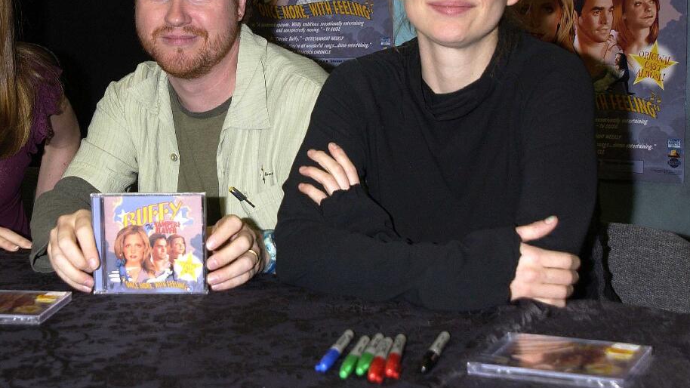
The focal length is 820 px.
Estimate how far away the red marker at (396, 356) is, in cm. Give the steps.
Edges: (398, 334), (390, 379)
True size across the line of sight ≈ 5.7 cm
Size in pixels = √((398 − 390)² + (379 − 334)²) = 46 px
Depth = focal length × true size / size in pixels = 820 × 5.7 / 46 = 101.6 cm
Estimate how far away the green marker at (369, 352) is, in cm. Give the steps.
Edges: (378, 333), (357, 376)
True size across the line of sight ≈ 5.9 cm
Size in pixels = √((378 − 357)² + (376 − 333)²) = 48 px
Depth = focal length × true size / size in pixels = 820 × 5.9 / 48 = 100.8 cm
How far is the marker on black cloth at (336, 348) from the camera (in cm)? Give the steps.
Edges: (353, 330), (318, 372)
True size across the line of sight ≈ 6.9 cm
Size in pixels = √((353 − 318)² + (372 − 330)²) = 55 px
Depth = focal length × true size / size in pixels = 820 × 6.9 / 55 = 102.9 cm
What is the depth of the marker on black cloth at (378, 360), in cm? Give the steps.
Edges: (385, 337), (373, 382)
True size across the line of sight ≈ 5.7 cm
Size in pixels = √((385 − 373)² + (382 − 337)²) = 47 px
Depth = focal length × true size / size in pixels = 820 × 5.7 / 47 = 99.4 cm
